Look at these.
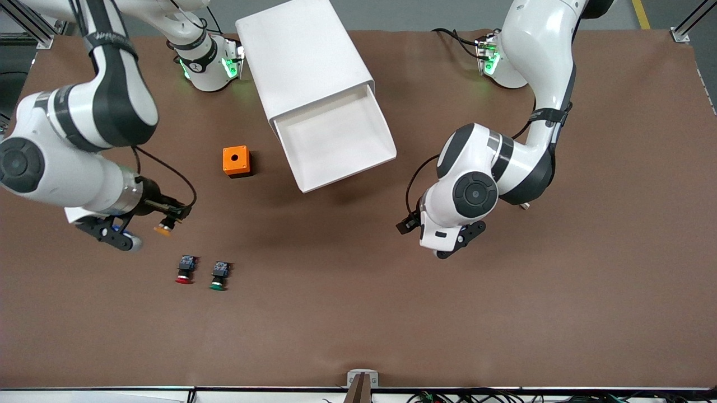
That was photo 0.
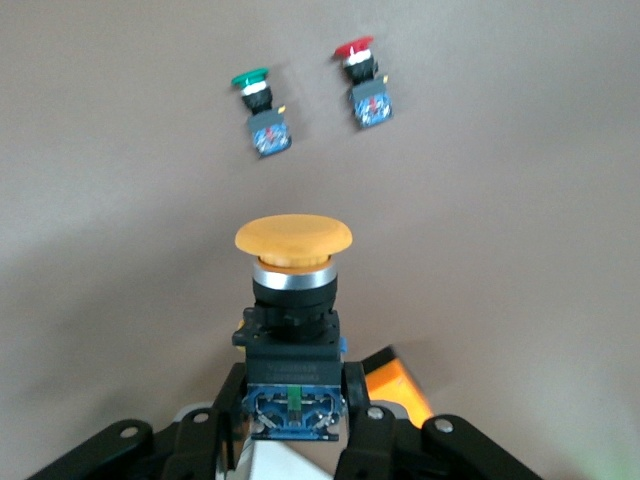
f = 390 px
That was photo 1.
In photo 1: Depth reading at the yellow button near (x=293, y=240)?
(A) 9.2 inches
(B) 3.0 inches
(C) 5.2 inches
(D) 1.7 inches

(C)

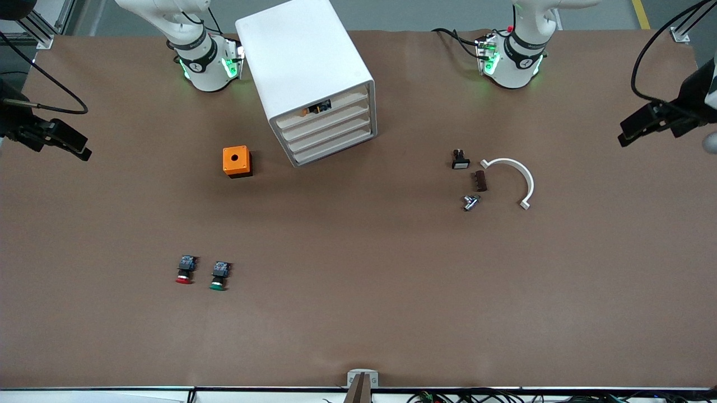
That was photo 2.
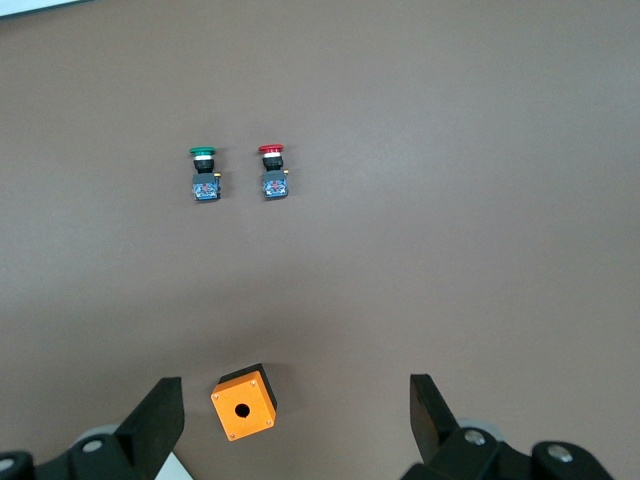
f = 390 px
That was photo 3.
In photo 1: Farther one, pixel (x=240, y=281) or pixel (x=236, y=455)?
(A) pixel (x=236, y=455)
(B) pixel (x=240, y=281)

(B)

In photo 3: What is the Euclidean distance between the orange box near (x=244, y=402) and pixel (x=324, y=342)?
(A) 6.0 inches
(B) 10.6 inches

(A)

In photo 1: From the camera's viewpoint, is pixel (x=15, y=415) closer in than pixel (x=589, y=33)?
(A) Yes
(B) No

(B)

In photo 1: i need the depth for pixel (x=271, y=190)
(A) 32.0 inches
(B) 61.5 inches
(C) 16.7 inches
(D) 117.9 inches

(C)

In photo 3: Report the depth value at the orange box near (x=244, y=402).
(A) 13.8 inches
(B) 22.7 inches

(B)

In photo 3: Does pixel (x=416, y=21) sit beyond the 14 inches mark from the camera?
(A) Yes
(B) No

(A)

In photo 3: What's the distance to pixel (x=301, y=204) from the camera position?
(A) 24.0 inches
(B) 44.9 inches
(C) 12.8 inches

(A)

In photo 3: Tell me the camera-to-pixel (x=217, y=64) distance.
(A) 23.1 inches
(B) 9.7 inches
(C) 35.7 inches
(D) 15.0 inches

(A)

